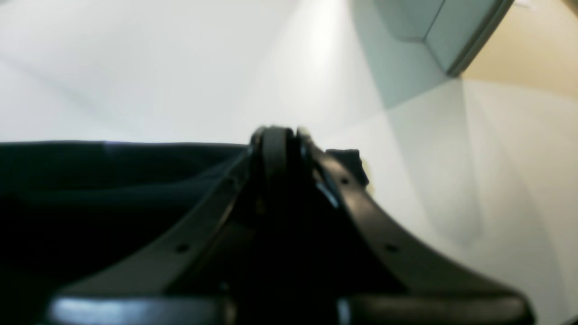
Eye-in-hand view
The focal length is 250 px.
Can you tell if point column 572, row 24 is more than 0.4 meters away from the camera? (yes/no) yes
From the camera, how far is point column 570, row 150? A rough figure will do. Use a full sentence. Point column 570, row 150 has a depth from the camera of 0.34 meters.
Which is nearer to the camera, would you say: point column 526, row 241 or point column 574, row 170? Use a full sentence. Between point column 526, row 241 and point column 574, row 170, the one more in the foreground is point column 526, row 241.
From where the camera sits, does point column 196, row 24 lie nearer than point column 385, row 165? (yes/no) no
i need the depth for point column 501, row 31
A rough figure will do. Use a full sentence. The estimated depth of point column 501, row 31 from the camera is 0.50 meters.
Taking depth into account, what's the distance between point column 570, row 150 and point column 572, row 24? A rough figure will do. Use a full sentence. The real-world distance between point column 570, row 150 and point column 572, row 24 is approximately 0.45 meters.
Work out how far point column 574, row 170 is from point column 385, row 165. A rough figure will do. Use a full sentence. The straight-line distance between point column 574, row 170 and point column 385, row 165 is 0.26 meters.
